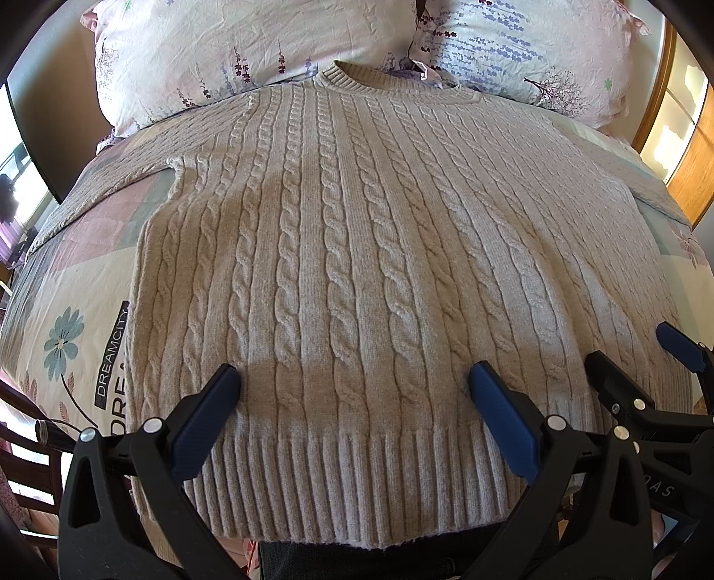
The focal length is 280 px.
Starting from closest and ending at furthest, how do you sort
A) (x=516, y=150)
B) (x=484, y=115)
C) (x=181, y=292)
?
(x=181, y=292), (x=516, y=150), (x=484, y=115)

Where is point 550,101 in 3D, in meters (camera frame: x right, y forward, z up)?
(0.331, 0.285, 0.328)

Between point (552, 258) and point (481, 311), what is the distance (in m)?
0.074

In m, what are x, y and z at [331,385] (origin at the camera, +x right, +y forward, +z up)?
(-0.009, 0.105, -0.036)

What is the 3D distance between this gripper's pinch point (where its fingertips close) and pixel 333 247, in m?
0.060

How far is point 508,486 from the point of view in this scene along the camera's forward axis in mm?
80

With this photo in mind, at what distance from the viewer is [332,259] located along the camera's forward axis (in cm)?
13.5

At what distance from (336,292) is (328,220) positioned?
0.155ft

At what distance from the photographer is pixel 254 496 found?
0.081 meters

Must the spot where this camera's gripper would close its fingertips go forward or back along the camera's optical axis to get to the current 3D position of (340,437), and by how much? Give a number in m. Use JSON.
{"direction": "back", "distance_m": 0.036}

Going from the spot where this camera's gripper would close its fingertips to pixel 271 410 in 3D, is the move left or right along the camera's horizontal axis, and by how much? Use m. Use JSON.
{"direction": "left", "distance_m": 0.033}

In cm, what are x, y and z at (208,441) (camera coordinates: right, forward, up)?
(-5.0, 7.4, -5.0)

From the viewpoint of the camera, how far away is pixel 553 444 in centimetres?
5.3

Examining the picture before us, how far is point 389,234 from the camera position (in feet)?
0.473

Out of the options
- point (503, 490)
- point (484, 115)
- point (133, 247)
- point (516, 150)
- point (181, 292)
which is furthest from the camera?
point (484, 115)

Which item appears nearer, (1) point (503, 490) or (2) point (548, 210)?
(1) point (503, 490)

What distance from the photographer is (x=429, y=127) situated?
22.8 centimetres

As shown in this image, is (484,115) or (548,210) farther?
(484,115)

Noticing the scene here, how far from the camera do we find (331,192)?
16.5 centimetres

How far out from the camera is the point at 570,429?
0.056 m

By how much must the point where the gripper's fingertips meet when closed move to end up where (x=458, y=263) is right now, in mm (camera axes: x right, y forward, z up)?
(55, 7, 52)

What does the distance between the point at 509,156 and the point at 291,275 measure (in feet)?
0.743

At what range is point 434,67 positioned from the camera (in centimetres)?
30.3

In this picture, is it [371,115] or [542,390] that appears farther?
[371,115]

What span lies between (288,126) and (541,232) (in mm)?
235

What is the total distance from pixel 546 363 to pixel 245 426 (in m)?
0.141

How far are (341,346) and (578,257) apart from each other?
0.558 feet
